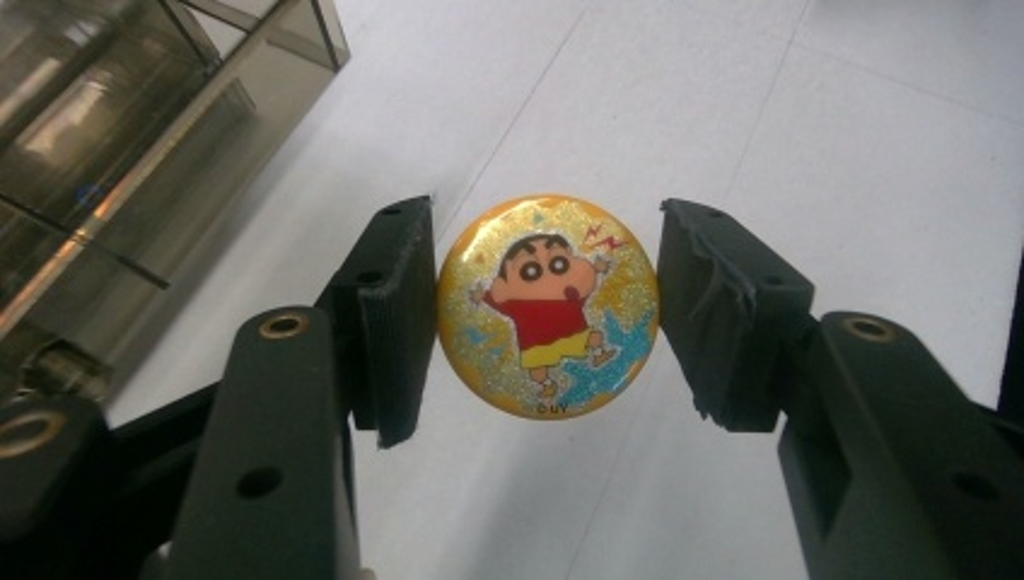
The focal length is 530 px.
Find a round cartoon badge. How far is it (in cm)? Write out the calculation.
Pixel: (549, 283)
Opposite edges: (548, 196), (548, 419)
Apparent size = 419 - 196 = 223 px
Actual size ≈ 4.0 cm
Depth = focal length * actual size / apparent size = 530 * 4.0 / 223 = 9.5 cm
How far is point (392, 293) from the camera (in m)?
0.07
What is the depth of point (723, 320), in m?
0.08
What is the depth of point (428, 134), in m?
0.22
